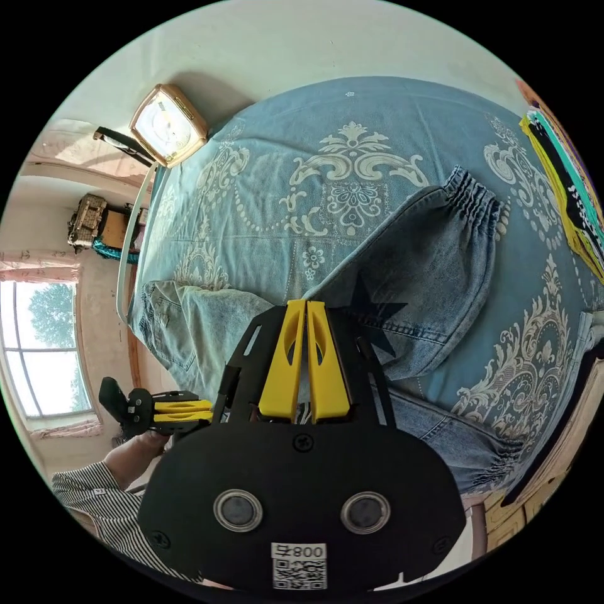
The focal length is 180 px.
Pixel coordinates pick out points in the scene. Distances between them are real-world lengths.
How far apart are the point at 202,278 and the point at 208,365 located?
209 mm

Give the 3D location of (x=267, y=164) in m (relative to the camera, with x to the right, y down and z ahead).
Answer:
(-0.080, -0.315, 0.311)

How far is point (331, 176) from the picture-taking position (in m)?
0.256

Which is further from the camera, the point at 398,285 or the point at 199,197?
the point at 199,197

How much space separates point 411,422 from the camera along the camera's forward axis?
19.6cm

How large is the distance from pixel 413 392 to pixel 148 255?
0.996m

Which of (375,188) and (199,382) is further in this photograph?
(199,382)

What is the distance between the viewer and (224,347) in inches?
12.62

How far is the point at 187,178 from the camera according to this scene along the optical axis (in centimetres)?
46.7

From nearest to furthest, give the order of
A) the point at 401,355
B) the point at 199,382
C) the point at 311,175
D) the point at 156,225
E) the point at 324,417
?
the point at 324,417 < the point at 401,355 < the point at 311,175 < the point at 199,382 < the point at 156,225

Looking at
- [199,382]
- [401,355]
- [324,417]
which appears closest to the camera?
[324,417]

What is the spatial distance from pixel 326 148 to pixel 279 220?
6.97 inches

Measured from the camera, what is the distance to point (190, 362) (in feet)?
1.291

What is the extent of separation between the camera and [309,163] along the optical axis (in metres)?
0.271

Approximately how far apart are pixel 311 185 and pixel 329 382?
1.053 ft

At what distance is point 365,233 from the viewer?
0.237 metres

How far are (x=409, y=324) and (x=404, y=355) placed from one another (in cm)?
4.1

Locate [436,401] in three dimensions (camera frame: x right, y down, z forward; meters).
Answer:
(0.190, 0.134, 0.190)

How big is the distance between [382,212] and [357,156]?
0.124m

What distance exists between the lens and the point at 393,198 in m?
0.217

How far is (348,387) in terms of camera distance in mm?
67

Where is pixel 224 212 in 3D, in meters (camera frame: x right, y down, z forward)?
(-0.189, -0.226, 0.363)

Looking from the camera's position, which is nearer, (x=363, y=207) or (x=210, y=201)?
(x=363, y=207)
